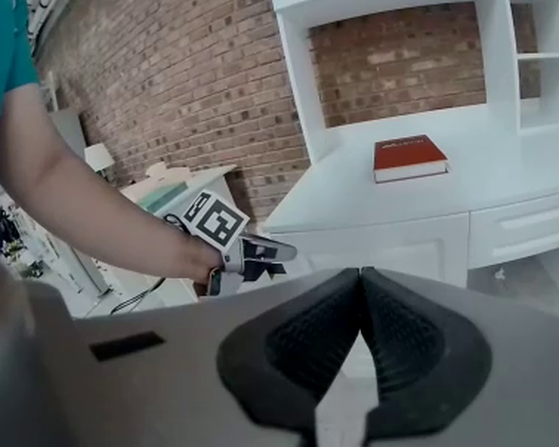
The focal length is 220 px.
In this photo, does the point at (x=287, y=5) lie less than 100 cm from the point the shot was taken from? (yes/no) Yes.
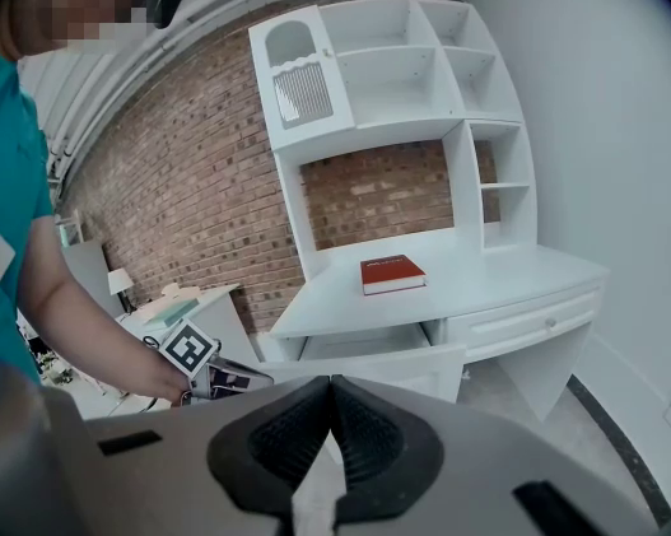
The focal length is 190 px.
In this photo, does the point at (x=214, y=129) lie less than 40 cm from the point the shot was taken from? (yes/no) No.
